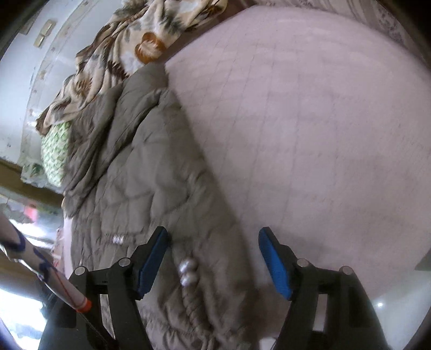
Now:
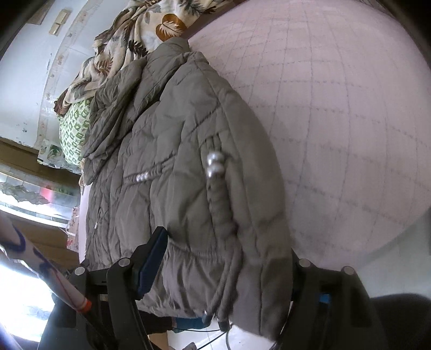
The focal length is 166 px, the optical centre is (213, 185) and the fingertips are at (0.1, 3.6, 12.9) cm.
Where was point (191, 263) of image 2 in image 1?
[173, 335]
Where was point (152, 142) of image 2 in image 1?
[125, 205]
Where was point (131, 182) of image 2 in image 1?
[108, 241]
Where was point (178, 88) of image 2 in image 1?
[145, 151]
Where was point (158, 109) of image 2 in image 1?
[129, 165]
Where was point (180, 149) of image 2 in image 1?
[150, 228]
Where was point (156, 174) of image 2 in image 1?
[131, 243]
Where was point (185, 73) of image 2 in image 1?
[153, 128]
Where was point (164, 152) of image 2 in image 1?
[136, 224]
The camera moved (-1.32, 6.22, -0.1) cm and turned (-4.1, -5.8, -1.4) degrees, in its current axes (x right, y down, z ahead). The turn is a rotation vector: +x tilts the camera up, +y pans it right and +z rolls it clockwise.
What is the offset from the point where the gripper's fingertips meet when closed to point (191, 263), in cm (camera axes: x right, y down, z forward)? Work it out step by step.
In image 1: (173, 335)
Lens distortion: too large to triangulate
Estimated depth ≈ 10.4 cm
Right of the camera ≈ -1.5 cm
Down from the camera ≈ 5.3 cm
From the fingertips = (right, down, depth) - fingertips = (-1.5, 5.3, 10.4) - (0.1, 3.6, 12.9) = (-1.6, 1.7, -2.5) cm
Between the fingers? maybe
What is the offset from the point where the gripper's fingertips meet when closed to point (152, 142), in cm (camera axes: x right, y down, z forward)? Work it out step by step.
In image 1: (125, 205)
Lens distortion: too large to triangulate
Estimated depth ≈ 19.4 cm
Right of the camera ≈ -7.6 cm
Down from the camera ≈ -5.4 cm
From the fingertips = (right, down, depth) - fingertips = (-7.6, -5.4, 19.4) - (0.1, 3.6, 12.9) = (-7.7, -9.0, 6.5) cm
Between the fingers? no
